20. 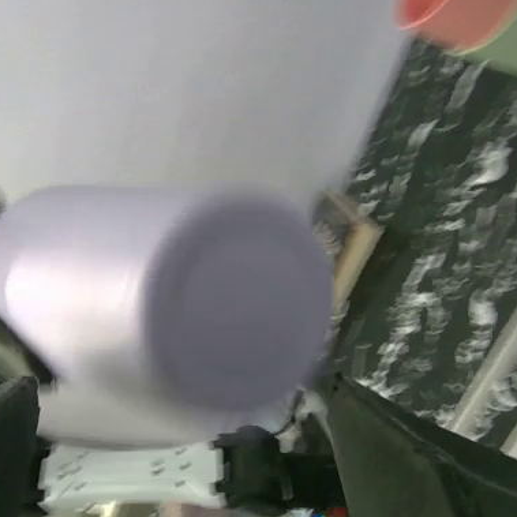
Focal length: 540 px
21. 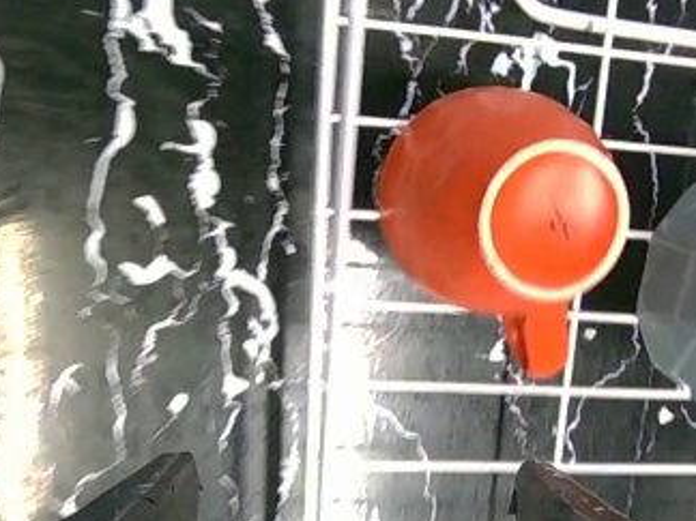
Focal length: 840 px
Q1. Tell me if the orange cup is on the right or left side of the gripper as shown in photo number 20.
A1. right

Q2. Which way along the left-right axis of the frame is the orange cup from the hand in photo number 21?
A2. right

